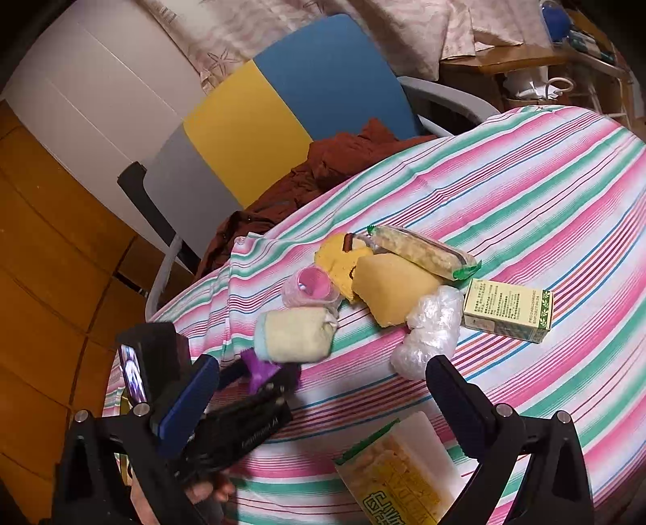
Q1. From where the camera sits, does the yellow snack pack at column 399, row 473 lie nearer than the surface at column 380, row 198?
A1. yep

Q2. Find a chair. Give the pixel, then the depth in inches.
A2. column 263, row 133, 29.3 inches

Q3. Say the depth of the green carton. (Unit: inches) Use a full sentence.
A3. From the lens, the green carton is about 5.6 inches away.

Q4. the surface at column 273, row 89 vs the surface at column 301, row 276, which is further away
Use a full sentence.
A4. For the surface at column 273, row 89 versus the surface at column 301, row 276, the deeper object is the surface at column 273, row 89.

